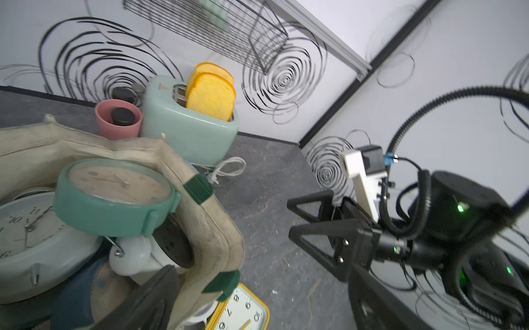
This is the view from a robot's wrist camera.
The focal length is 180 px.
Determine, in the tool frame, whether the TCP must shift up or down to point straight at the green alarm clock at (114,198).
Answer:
Go down.
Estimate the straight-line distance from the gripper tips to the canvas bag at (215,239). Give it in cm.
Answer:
The canvas bag at (215,239) is 24.0 cm away.
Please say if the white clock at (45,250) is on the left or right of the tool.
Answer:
My answer: left.
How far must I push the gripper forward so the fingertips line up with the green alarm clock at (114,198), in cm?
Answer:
11.1 cm more.
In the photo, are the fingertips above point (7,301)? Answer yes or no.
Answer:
Yes.
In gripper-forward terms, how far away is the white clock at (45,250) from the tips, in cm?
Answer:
7.9 cm from the fingertips.
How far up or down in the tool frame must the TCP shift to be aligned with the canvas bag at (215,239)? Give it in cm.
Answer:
For the arm to point straight at the canvas bag at (215,239), its up/down shift in the gripper's own frame is 15.6 cm down.
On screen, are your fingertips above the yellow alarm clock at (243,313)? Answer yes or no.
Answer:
Yes.
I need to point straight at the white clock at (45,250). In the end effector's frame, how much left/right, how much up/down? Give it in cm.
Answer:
Shift 23.8 cm to the left and 7.9 cm down.
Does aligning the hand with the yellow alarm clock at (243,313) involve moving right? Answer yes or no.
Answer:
No
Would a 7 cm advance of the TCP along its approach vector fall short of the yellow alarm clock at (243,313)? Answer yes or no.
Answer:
Yes
